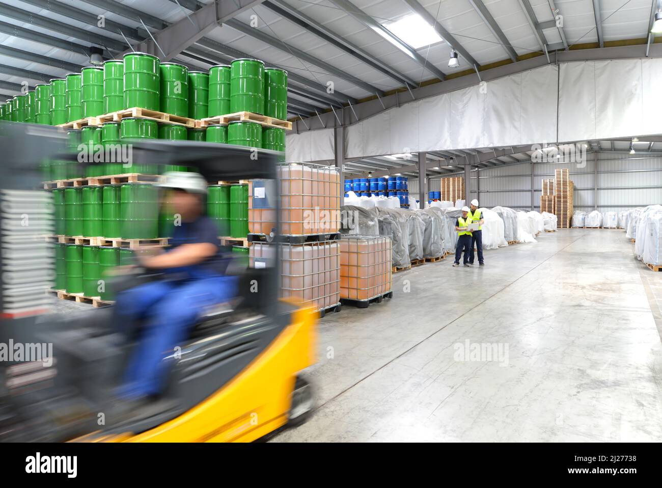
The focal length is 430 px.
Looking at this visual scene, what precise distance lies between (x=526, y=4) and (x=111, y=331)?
11.9 metres

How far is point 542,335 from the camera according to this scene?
17.6ft

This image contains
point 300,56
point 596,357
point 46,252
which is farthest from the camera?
point 300,56

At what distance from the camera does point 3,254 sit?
1.93m

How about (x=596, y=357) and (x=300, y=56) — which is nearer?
(x=596, y=357)

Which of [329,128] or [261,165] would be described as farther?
[329,128]

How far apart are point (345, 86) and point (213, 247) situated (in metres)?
13.6

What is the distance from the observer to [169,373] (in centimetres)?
228

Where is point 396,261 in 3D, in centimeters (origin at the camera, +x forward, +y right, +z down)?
(1086, 165, 44)

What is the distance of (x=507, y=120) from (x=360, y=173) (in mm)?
16435

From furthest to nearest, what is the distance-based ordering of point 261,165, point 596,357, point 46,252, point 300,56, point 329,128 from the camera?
point 329,128
point 300,56
point 596,357
point 261,165
point 46,252

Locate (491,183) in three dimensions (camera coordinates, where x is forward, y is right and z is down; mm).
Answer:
(34406, 12866, -4853)

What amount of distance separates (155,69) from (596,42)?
12.6 meters

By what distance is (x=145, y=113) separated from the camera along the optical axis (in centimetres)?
602

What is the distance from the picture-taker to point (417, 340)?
519 cm

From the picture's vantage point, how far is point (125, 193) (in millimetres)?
6113

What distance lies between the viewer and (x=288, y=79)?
1361 cm

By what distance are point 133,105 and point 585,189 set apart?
111 feet

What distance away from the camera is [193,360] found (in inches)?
93.6

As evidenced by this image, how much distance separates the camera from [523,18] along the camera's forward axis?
1133 cm

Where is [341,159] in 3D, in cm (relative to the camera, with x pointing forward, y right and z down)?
(1719, 42, -338)

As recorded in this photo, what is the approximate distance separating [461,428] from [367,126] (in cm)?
1479
